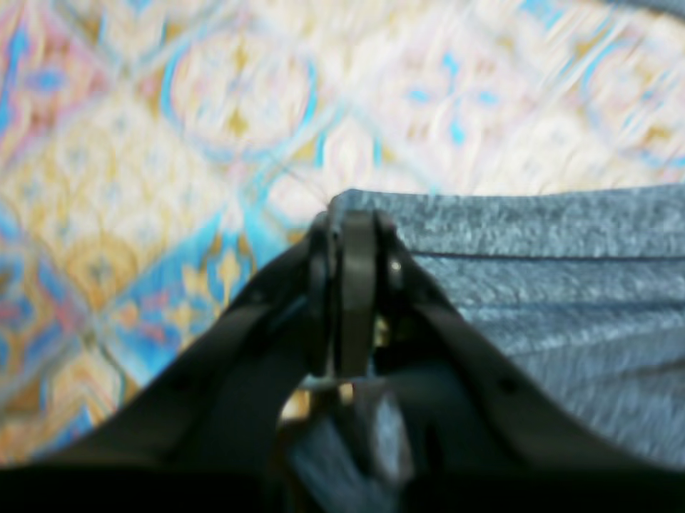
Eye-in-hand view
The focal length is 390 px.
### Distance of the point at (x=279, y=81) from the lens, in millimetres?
225mm

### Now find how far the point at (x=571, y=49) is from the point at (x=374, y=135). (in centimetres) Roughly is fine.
14cm

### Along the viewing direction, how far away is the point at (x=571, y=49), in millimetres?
234mm

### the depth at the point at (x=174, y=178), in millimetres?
214mm

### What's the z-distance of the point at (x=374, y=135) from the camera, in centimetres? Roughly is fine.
22cm

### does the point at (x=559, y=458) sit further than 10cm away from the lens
no

